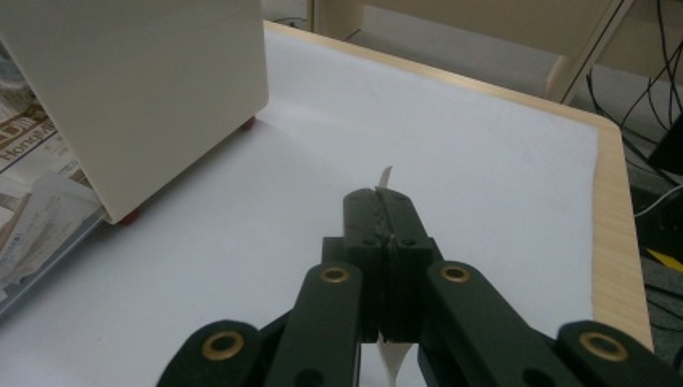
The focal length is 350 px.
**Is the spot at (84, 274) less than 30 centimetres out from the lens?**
Yes.

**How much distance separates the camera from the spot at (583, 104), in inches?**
Roughly 64.5 inches.

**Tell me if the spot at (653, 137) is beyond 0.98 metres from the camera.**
Yes.

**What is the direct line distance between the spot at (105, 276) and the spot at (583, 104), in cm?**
Roughly 198.1 centimetres.

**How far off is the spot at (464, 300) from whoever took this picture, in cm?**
Roughly 6.3 centimetres.

